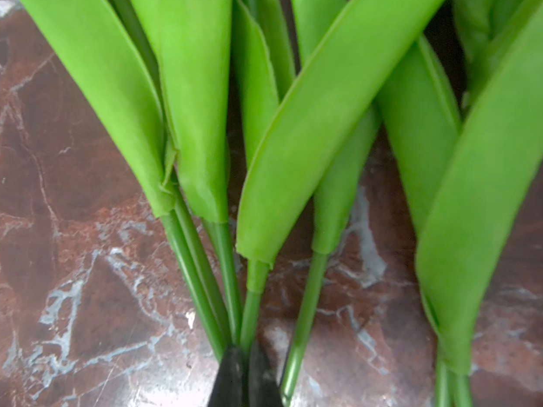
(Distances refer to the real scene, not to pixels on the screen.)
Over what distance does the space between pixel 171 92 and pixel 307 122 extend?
38 millimetres

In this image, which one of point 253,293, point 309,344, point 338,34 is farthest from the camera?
point 309,344

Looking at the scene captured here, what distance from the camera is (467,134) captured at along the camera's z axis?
7.1 cm

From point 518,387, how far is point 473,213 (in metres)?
0.068

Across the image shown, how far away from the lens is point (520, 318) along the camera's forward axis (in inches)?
4.11

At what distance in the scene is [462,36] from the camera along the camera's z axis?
3.39 inches

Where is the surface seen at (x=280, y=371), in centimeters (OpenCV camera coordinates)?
(0.2, 5.9, 11.4)

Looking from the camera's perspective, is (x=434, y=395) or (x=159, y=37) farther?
(x=434, y=395)

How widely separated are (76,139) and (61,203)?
0.027m

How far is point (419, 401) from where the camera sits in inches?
4.35

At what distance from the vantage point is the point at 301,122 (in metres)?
0.073

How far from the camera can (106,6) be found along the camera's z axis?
74mm

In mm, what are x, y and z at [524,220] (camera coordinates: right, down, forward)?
(78, 5, 101)

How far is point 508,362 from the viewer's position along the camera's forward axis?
10.6 cm

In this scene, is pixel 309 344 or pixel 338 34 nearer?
pixel 338 34

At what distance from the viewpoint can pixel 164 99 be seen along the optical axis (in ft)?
0.262

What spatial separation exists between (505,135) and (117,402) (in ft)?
0.532

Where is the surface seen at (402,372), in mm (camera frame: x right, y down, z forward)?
(45, 55, 110)

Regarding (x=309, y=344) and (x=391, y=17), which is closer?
(x=391, y=17)

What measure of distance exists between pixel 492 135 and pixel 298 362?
0.286 feet

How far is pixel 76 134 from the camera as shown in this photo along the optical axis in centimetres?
11.5

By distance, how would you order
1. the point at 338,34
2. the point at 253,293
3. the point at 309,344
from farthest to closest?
the point at 309,344 → the point at 253,293 → the point at 338,34

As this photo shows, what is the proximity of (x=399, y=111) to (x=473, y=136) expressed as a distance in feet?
0.060
